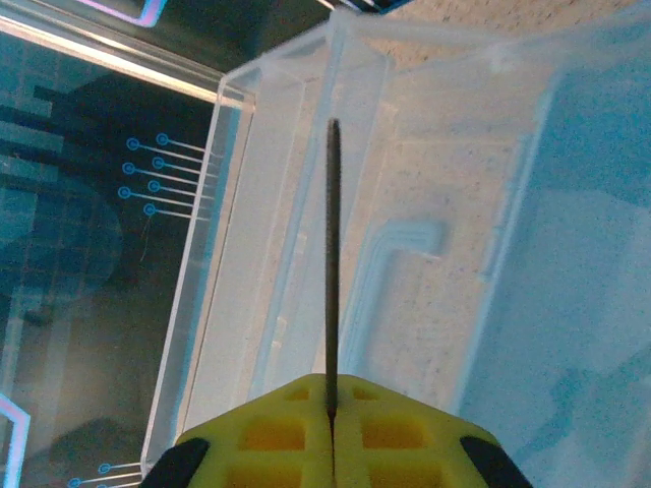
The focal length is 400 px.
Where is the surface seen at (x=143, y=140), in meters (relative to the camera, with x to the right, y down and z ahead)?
(-0.275, -0.161, 0.595)

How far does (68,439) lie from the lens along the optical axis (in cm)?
60.5

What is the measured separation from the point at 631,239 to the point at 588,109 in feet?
0.203

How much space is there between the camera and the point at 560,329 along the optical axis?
0.172 m

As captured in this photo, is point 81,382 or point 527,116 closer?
point 527,116

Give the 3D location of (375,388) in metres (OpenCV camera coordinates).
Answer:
(0.010, 0.029, 0.081)

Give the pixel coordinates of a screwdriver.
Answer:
(332,254)

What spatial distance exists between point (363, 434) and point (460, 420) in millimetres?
17

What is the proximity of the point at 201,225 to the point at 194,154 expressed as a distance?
18.19 inches

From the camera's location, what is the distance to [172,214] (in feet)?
2.080

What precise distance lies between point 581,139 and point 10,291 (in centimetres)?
66.4

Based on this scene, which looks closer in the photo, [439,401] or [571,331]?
[571,331]

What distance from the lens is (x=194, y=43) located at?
51.7 cm

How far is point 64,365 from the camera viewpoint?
0.586 meters

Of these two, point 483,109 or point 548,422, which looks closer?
point 548,422

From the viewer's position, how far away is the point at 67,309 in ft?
1.891

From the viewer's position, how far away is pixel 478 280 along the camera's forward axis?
211mm

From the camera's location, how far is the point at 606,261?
16.1 cm
